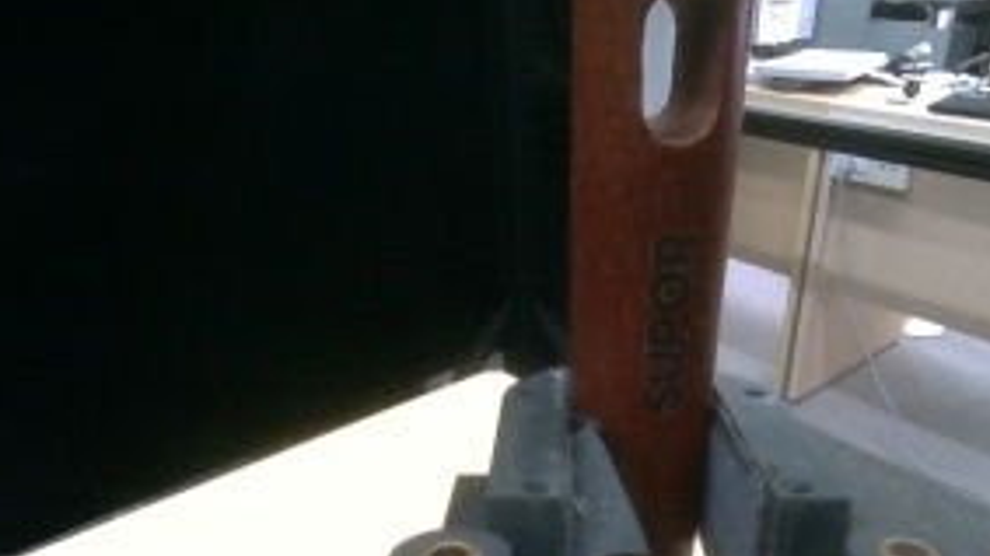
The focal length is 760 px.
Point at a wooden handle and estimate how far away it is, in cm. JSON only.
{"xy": [652, 162], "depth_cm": 8.0}
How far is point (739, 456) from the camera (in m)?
0.085
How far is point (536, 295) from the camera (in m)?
1.625
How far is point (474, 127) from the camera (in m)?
1.382
